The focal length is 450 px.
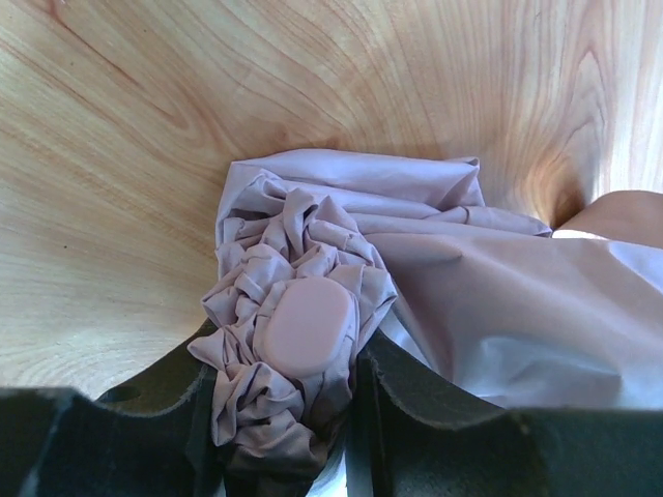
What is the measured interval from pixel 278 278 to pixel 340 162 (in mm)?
48

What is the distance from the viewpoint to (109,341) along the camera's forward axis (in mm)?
136

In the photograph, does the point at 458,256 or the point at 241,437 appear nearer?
the point at 241,437

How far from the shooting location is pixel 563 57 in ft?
0.546

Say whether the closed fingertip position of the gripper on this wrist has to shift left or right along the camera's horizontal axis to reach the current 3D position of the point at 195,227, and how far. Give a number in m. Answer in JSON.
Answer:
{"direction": "left", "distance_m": 0.026}

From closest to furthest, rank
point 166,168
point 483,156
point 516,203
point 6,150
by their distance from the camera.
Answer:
point 6,150 → point 166,168 → point 483,156 → point 516,203

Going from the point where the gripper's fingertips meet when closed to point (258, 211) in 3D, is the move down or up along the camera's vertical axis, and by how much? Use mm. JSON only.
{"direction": "up", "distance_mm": 29}

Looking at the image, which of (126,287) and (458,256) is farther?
(458,256)

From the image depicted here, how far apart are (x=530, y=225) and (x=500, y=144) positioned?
0.043 m

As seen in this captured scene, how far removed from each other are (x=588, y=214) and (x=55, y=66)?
9.90 inches

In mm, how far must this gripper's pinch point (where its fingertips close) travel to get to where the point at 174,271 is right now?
40

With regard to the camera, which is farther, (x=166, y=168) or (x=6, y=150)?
(x=166, y=168)

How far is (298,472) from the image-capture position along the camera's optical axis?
0.309 feet

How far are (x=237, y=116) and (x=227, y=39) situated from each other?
0.062 ft

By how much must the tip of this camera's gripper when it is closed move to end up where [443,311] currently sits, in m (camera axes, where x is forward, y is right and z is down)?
(0.002, 0.050, 0.002)

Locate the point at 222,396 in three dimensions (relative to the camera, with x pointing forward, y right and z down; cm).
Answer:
(8.9, -2.2, 3.0)

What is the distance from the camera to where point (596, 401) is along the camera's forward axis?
5.94 inches

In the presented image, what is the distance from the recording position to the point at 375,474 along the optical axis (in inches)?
3.31

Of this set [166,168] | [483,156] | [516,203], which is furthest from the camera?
[516,203]

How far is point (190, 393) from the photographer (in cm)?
7.1

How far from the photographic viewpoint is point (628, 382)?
14.6cm

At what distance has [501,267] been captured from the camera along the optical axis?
0.154 metres

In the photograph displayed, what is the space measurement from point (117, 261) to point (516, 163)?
16.1 centimetres

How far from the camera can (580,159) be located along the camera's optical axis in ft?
0.736

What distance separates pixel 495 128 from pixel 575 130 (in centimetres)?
5.6

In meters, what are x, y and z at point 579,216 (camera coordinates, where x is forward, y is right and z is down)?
(0.252, 0.134, -0.017)

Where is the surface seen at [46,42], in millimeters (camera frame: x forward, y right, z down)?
(80, -54, -39)
